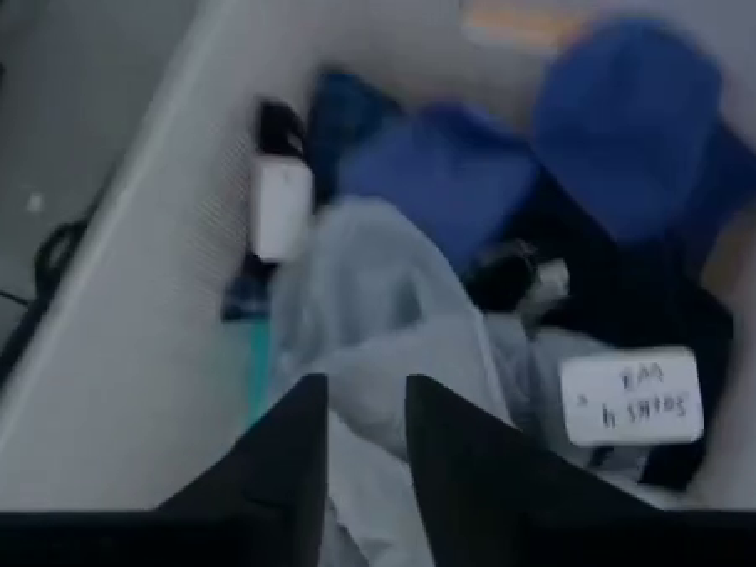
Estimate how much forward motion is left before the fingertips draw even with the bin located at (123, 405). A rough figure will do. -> 20 cm
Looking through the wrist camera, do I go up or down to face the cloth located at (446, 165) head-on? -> up
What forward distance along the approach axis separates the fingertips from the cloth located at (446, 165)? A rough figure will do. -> 19 cm
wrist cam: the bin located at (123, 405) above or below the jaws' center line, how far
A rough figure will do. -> down 11 cm
